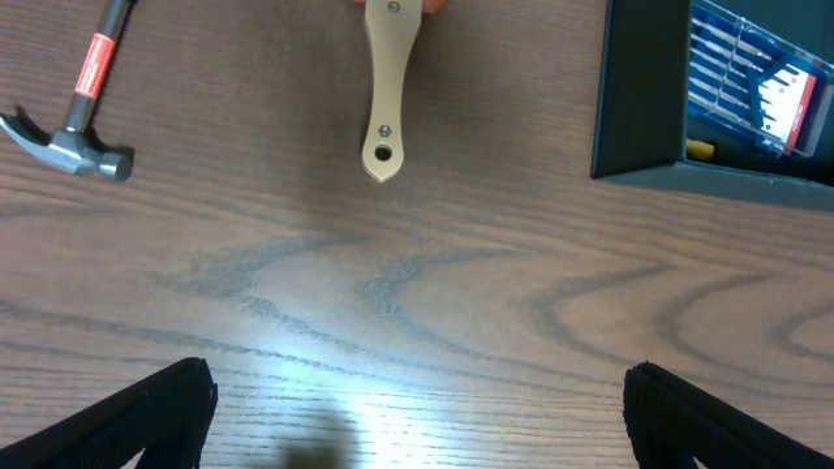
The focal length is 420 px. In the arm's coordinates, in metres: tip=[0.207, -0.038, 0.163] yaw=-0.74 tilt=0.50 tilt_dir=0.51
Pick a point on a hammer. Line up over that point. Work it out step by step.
Hammer: at (71, 155)
Spot straight below the gripper: (370, 293)
Offset right in the picture: about -0.165 m
Offset up in the picture: about 0.077 m
Picture right, in the arm's axes = (cos(yaw), sin(yaw)) = (cos(-0.74), sin(-0.74)) = (0.738, -0.674)
Picture up, in the arm's axes = (-sin(yaw), cos(yaw)) = (0.674, 0.738)
Move = offset right * picture right + offset up * picture up = -0.165 * (0.738, -0.674) + 0.077 * (0.674, 0.738) = (-0.070, 0.168) m
Target = tip + move = (0.207, -0.038) + (-0.070, 0.168) = (0.137, 0.130) m
Length of the move = sqrt((-0.070)^2 + 0.168^2) = 0.182 m
Lined up before moving (within 0.02 m)? 0.182 >= 0.02, so no
